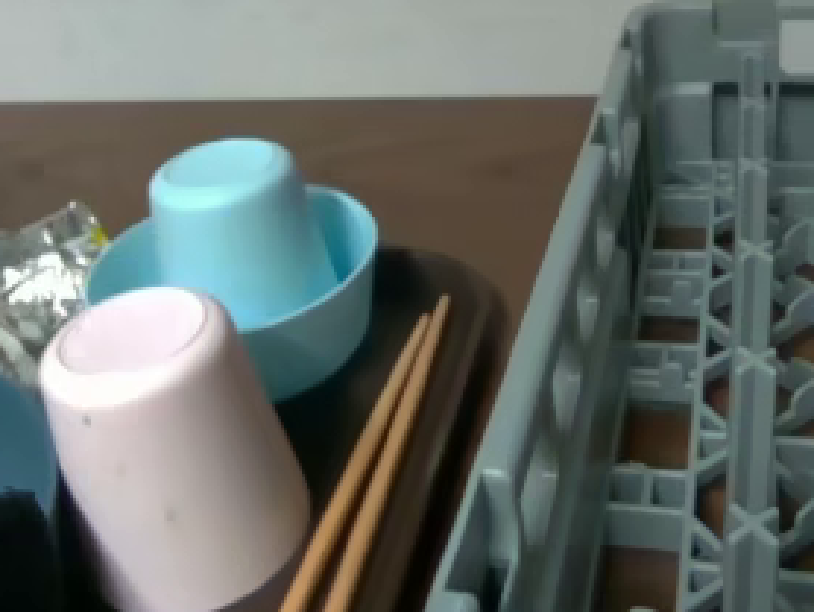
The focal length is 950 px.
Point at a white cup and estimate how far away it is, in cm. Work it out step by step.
Location: (177, 461)
Edge pixels: (122, 297), (227, 605)
Size in the image = √((227 - 122)² + (605 - 297)²) = 325 px
Real size ≈ 9.9 cm
Depth = focal length · real size / size in the image = 950 · 9.9 / 325 = 28.9 cm
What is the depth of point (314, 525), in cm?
31.7
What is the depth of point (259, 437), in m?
0.293
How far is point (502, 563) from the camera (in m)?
0.199
